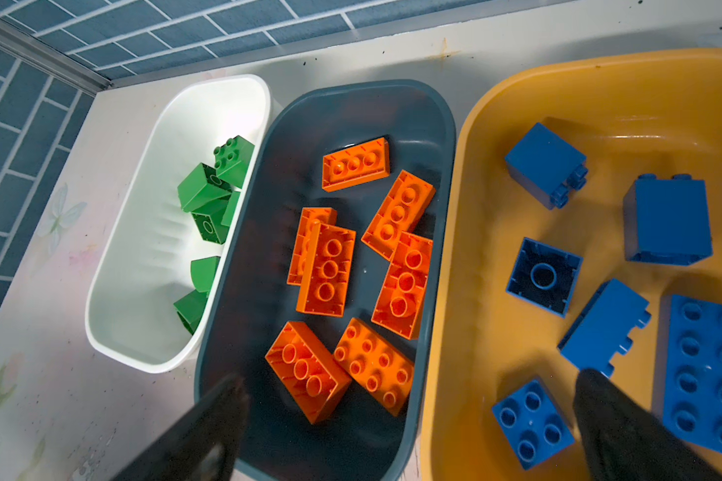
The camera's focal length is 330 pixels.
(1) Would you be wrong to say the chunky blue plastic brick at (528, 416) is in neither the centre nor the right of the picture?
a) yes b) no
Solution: a
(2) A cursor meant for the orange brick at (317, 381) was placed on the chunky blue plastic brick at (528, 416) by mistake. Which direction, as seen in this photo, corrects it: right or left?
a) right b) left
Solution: b
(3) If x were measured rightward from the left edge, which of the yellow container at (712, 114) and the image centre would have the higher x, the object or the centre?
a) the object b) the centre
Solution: a
